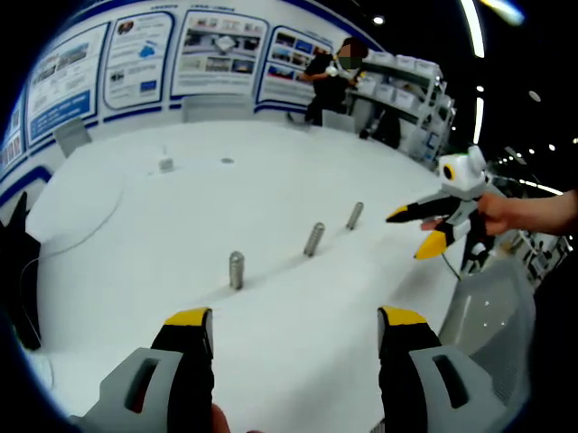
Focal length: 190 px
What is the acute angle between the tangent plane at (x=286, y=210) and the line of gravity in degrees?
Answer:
90
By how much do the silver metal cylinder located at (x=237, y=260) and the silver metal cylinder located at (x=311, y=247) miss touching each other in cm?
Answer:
10.5
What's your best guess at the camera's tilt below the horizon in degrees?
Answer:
36
